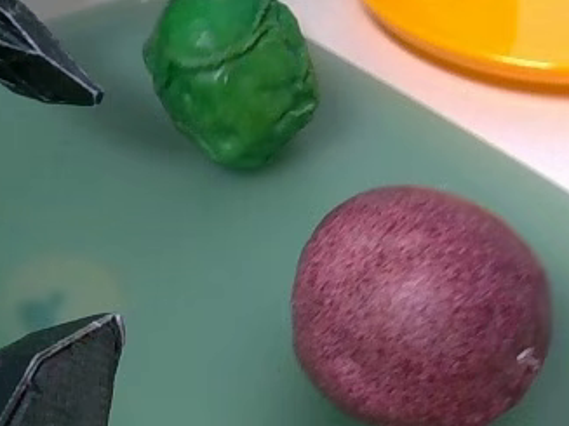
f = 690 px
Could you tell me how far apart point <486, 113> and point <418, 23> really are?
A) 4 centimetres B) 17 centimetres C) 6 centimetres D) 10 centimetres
C
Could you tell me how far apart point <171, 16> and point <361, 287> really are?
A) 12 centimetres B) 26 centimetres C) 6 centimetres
A
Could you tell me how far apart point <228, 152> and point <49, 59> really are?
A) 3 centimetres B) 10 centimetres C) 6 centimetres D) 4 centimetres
C
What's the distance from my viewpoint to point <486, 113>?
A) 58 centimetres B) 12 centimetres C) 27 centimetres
C
